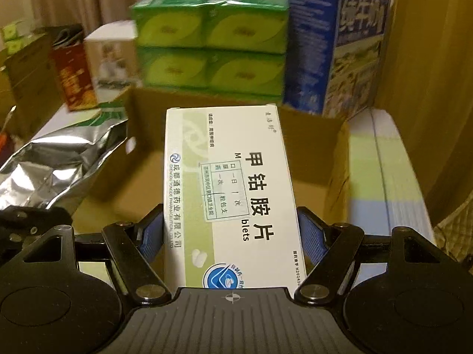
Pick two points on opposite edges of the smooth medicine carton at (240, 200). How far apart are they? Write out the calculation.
Physical size ~ 6.4 cm
Edge pixels: (164, 202), (294, 199)
Size in pixels = sqrt((294 - 164)**2 + (202 - 199)**2) = 130 px
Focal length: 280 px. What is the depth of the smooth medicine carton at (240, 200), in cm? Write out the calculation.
Depth = focal length * physical size / size in pixels = 280 * 6.4 / 130 = 13.8 cm
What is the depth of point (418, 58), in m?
0.51
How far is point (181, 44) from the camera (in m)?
0.46
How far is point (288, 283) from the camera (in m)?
0.11
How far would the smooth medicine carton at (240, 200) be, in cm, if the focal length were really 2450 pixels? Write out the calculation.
Depth = focal length * physical size / size in pixels = 2450 * 6.4 / 130 = 120.6 cm
